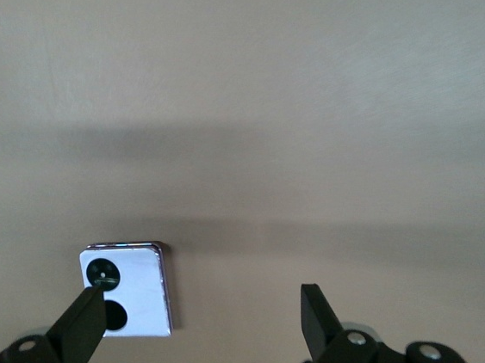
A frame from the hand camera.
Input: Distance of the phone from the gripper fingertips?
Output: 14.3 cm
